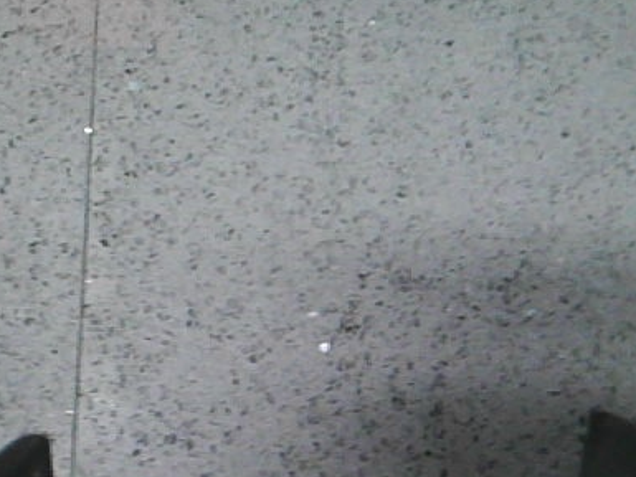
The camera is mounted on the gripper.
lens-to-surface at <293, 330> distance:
25 cm
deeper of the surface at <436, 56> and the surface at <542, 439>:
the surface at <436, 56>
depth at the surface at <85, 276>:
26 cm
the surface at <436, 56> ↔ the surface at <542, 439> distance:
13 cm
